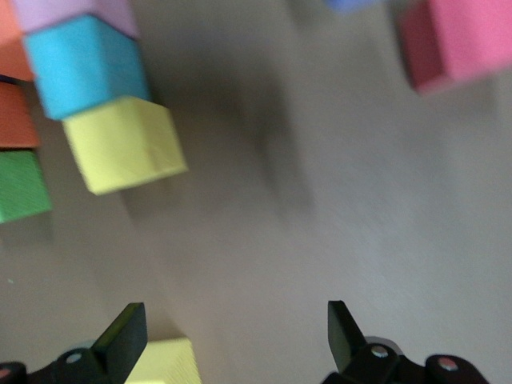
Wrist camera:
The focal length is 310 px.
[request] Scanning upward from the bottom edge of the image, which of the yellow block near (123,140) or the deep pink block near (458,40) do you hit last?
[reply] The deep pink block.
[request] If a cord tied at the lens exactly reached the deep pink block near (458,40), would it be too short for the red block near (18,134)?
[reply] Yes.
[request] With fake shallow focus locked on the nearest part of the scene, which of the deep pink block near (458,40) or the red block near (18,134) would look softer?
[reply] The red block.
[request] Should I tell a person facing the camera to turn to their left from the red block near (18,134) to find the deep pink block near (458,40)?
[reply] Yes.
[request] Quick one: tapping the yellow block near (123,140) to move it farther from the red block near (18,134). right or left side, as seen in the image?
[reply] Left.
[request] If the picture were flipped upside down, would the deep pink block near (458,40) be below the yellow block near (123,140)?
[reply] Yes.
